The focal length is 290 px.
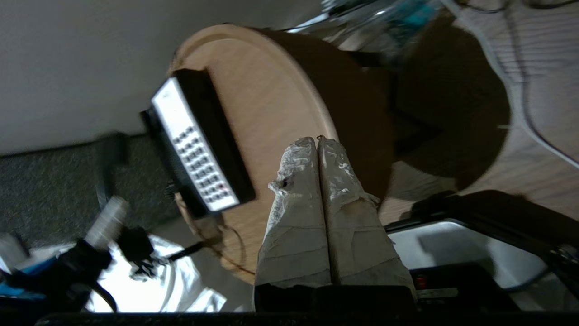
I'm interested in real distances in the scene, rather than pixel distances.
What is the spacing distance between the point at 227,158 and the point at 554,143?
0.76 m

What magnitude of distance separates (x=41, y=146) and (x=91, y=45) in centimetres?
39.8

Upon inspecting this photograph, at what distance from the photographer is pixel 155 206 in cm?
81.8

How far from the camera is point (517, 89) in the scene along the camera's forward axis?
68.9 centimetres

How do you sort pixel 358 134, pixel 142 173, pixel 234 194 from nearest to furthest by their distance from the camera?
1. pixel 358 134
2. pixel 234 194
3. pixel 142 173

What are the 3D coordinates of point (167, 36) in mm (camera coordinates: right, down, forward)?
(-218, -231, 527)

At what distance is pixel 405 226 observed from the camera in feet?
2.26

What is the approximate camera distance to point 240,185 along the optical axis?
16.80 inches

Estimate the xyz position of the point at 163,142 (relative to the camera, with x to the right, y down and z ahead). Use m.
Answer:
(-0.202, -0.034, 0.471)

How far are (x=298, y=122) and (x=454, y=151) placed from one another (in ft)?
2.16

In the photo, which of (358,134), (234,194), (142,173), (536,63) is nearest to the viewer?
(358,134)

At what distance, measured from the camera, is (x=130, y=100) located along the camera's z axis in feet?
2.22

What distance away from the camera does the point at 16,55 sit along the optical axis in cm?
42.2

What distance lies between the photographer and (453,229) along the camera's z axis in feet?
1.99

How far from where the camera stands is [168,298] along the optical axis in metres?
0.78

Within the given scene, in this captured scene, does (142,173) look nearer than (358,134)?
No

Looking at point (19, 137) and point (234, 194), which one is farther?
point (19, 137)

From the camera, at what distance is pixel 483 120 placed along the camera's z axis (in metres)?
0.75

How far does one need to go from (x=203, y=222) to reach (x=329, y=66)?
0.36 m

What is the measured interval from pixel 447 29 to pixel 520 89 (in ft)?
0.77

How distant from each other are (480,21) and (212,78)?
0.68 meters

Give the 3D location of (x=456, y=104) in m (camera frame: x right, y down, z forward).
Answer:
(0.462, -0.162, 0.787)
